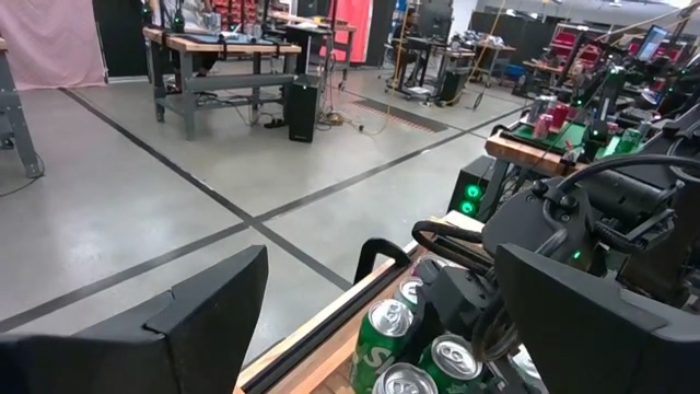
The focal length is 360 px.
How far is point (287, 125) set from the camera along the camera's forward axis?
13.023ft

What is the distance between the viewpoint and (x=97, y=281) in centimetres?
162.7

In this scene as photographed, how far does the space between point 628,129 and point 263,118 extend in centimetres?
332.7

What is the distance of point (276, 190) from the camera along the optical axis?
8.792 ft

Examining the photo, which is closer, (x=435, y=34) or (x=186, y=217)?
(x=186, y=217)

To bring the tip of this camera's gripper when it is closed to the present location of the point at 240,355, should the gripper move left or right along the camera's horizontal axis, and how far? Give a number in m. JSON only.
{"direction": "left", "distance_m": 0.038}

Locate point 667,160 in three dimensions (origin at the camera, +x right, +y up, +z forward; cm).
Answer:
(27.1, 3.4, 30.1)

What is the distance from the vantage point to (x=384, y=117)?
4788 millimetres

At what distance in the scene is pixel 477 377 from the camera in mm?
357

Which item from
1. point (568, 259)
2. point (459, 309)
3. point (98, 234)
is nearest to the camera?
point (568, 259)

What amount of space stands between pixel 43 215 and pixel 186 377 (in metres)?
2.58

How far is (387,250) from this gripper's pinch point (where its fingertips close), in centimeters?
57.8

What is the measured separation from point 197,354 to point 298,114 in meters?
3.67

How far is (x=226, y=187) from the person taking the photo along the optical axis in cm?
258.8

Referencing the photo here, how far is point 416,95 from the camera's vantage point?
5.58 metres

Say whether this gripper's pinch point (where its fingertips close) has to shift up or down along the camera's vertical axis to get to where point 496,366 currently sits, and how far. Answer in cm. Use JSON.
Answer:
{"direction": "down", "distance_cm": 12.7}

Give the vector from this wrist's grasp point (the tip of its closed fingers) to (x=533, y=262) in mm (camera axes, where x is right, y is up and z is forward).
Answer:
(36, 3, -20)

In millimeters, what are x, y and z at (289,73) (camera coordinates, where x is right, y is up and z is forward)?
(-699, 1402, 3928)

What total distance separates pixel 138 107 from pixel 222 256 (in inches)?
108.07

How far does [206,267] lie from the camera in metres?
1.82

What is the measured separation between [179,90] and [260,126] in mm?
846

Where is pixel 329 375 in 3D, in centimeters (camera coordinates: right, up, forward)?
(-3.0, -23.1, 46.3)

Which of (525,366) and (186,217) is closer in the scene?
(525,366)

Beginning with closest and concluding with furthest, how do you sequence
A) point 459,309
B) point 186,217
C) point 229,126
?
point 459,309, point 186,217, point 229,126

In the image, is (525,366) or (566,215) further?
(525,366)

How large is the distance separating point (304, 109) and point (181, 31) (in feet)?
4.17

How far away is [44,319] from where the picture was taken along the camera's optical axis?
141.4cm
